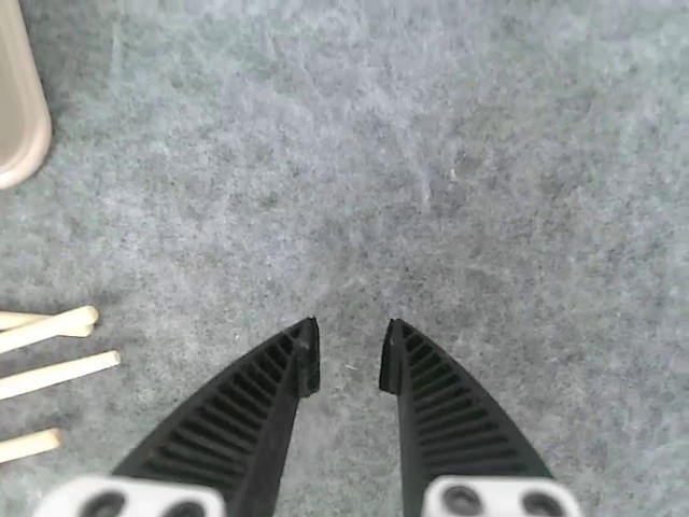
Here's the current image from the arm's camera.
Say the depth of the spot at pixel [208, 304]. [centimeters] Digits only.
14.9
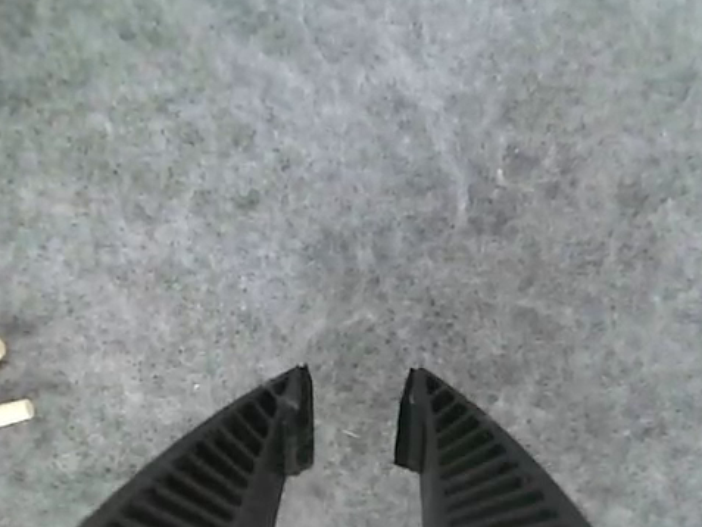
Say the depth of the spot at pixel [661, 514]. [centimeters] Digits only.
15.1
